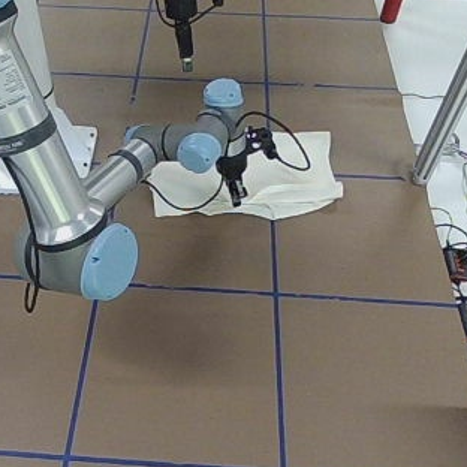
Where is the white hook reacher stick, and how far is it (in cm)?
(457, 145), 167.0 cm
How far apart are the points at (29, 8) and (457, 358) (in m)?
1.132
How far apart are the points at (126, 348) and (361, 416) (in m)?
0.487
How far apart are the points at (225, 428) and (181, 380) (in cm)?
13.0
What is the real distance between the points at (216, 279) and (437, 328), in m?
0.487
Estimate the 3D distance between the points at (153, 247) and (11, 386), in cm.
45.5
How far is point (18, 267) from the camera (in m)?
0.868
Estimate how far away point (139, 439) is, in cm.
104.3
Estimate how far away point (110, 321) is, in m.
1.193
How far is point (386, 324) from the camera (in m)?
1.191
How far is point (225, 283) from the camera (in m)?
1.255
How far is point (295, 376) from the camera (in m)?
1.118
